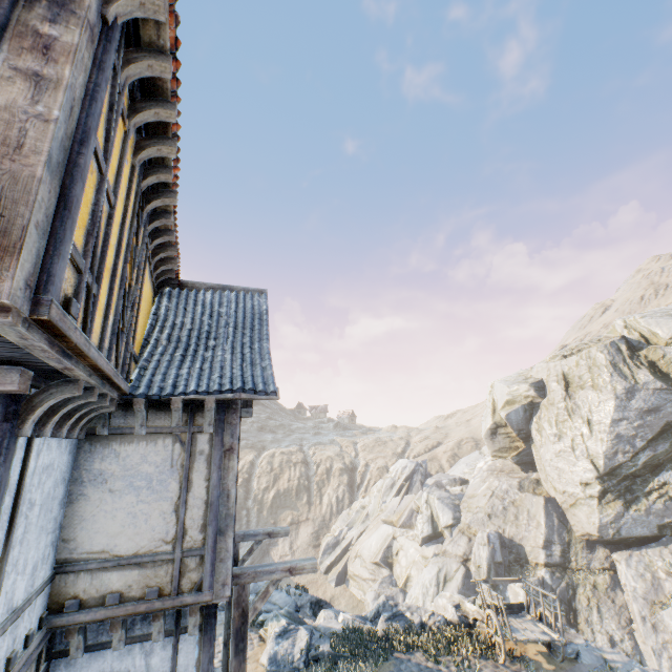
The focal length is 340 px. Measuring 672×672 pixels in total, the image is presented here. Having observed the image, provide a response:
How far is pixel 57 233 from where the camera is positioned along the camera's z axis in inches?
81.3

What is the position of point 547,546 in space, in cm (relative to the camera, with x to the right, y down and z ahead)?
(1608, 1600, 2553)

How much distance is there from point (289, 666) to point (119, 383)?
10374 mm

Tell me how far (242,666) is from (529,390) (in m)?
34.0

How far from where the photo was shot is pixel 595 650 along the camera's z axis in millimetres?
9781

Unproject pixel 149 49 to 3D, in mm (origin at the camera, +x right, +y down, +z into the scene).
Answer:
(-1777, -2728, 3203)

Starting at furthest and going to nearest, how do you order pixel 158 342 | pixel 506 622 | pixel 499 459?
pixel 499 459 → pixel 506 622 → pixel 158 342

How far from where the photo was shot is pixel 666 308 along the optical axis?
30.0m

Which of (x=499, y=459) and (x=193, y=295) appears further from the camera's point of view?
(x=499, y=459)

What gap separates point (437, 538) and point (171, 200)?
120ft

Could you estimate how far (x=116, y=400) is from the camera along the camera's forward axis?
4.77m

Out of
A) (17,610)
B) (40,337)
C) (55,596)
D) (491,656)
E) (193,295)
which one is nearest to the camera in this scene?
(40,337)

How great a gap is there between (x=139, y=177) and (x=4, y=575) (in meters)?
4.47

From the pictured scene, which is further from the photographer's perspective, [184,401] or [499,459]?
[499,459]

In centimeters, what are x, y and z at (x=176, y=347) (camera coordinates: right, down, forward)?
(-306, 21, 646)

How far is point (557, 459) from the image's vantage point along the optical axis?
27719 mm

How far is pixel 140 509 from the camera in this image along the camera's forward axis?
505cm

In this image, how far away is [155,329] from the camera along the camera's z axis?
6664 millimetres

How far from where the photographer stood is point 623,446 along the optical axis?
77.3ft

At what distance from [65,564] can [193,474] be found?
6.11 feet

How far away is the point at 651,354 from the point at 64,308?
34354 mm

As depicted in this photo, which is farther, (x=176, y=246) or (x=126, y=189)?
(x=176, y=246)

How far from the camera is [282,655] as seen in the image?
9.75 metres
